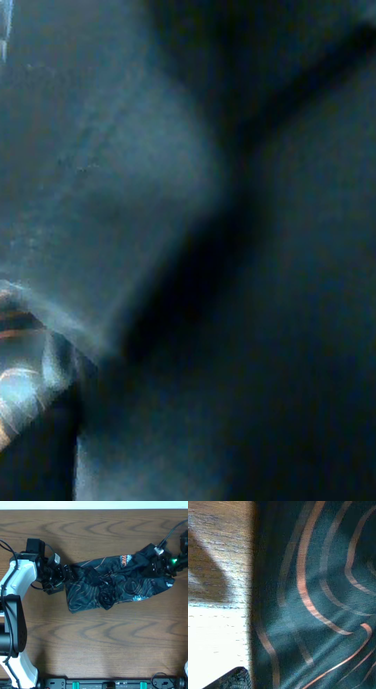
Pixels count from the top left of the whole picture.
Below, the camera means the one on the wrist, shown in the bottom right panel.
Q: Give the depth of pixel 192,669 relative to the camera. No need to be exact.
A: The z-distance from the camera to pixel 192,669 is 130 mm.
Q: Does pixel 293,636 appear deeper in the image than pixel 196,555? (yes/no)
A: yes
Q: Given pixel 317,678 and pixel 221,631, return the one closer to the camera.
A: Between pixel 317,678 and pixel 221,631, the lens is nearest to pixel 221,631.
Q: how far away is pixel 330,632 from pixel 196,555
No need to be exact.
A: distance from pixel 196,555 to pixel 330,632 is roughly 77 mm
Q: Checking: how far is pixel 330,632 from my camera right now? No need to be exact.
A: Measured from the camera, pixel 330,632 is 135 mm away.
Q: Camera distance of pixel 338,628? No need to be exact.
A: Pixel 338,628 lies at roughly 135 mm from the camera.
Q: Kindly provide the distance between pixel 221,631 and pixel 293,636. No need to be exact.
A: Pixel 221,631 and pixel 293,636 sit about 36 mm from each other.
